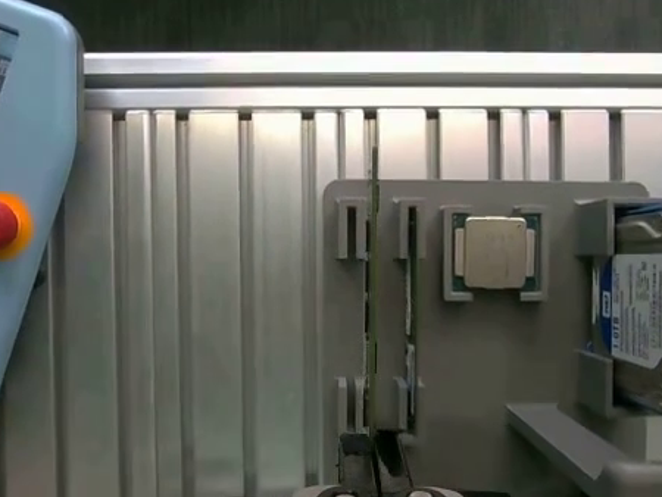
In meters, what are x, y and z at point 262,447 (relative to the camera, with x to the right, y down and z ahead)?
(-0.044, 0.127, 0.367)

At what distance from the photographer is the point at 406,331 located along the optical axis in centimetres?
35.0

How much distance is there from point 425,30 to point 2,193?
1077mm

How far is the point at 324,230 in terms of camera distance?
36.6cm

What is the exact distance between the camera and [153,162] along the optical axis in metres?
0.372

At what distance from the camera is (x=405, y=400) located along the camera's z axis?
34.1cm

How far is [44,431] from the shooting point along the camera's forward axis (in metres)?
0.366

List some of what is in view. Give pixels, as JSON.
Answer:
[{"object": "ram", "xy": [372, 275]}]

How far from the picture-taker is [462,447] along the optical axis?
35.8 cm

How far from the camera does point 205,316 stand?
1.210 ft

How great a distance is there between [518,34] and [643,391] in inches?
43.66

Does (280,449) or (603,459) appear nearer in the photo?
(603,459)

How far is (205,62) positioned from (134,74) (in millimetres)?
45

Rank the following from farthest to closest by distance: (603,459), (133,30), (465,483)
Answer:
(133,30) > (465,483) > (603,459)

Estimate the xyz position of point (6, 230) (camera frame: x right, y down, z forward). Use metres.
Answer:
(-0.174, -0.010, 0.313)

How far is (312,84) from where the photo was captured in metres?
0.379

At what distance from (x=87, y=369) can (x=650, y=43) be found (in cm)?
133.0

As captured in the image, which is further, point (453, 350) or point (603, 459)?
point (453, 350)
